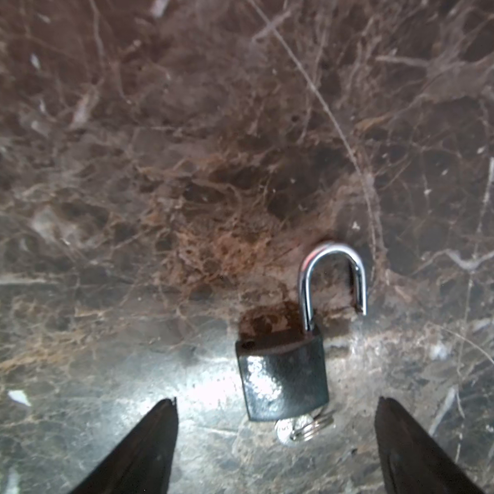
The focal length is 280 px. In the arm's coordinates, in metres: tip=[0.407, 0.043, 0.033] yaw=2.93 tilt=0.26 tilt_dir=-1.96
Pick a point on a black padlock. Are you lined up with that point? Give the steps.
Black padlock: pixel (283, 375)
Going straight down, the gripper lands at: (271, 399)
Gap right in the image ≈ 0.004 m
Gap up in the image ≈ 0.008 m
Image right, in the arm's axes = (cos(yaw), sin(yaw)) = (cos(2.93), sin(2.93)) = (-0.978, 0.210)
Image up, in the arm's axes = (-sin(yaw), cos(yaw)) = (-0.210, -0.978)
Move = gap right × image right + gap up × image up = 0.004 × (-0.978, 0.210) + 0.008 × (-0.210, -0.978) = (-0.006, -0.007) m
New position = tip + move = (0.407, 0.043) + (-0.006, -0.007) = (0.401, 0.036) m
Distance to move = √((-0.006)² + (-0.007)²) = 0.009 m
Lined up (within 0.02 m)? 0.009 < 0.02, so yes
